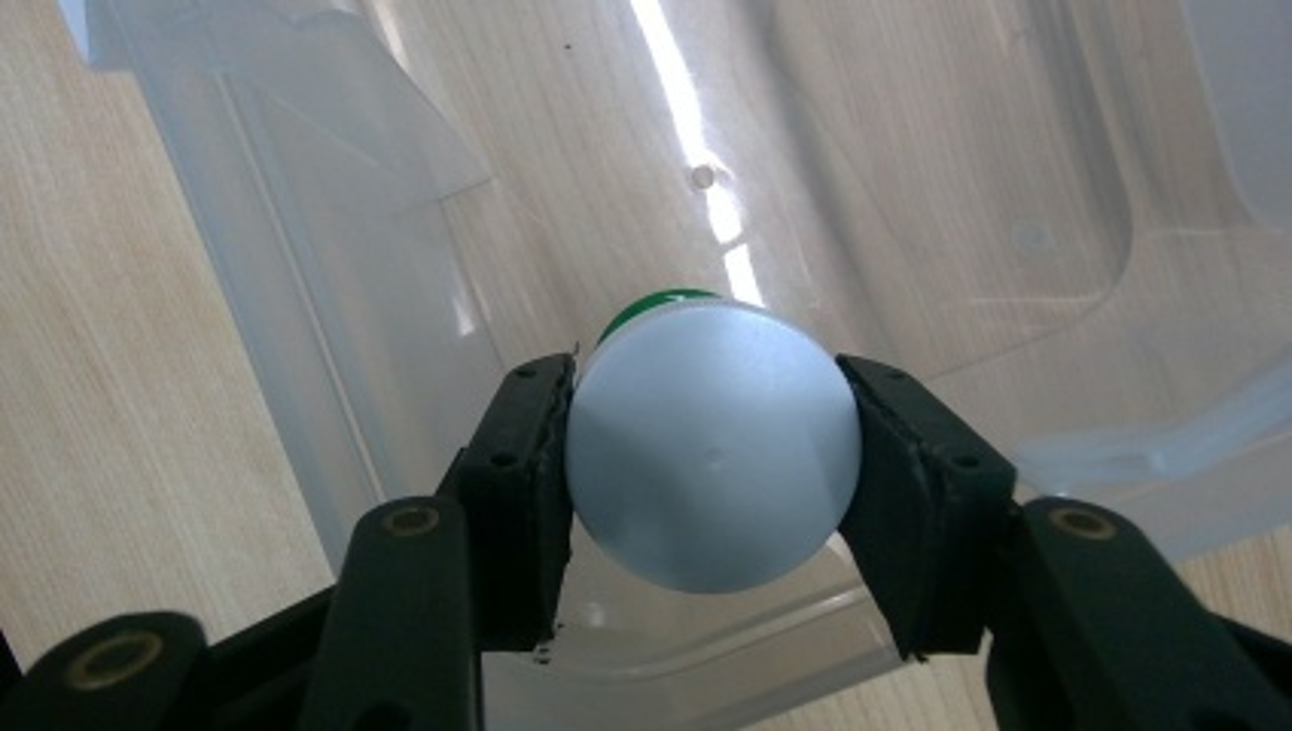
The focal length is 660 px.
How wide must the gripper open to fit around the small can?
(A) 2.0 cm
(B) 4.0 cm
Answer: (B)
